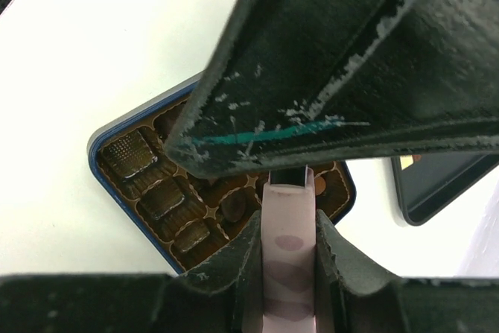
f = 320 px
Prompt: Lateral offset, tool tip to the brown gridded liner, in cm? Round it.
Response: 8 to the left

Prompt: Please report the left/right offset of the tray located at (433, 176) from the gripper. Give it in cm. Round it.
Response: 22 to the right

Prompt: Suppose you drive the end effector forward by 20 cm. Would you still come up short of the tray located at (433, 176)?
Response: Yep

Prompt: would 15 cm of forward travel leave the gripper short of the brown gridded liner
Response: Nope

